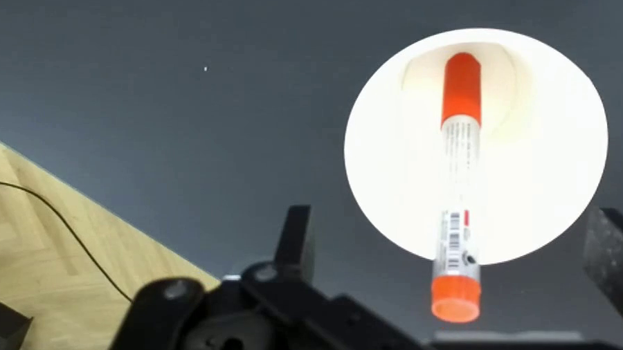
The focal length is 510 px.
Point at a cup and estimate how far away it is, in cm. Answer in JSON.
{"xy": [535, 180], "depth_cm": 20.8}
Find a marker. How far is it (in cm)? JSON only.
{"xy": [455, 243], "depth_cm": 18.2}
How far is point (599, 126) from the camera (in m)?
0.168
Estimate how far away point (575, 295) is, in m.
0.319
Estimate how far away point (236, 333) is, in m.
0.112
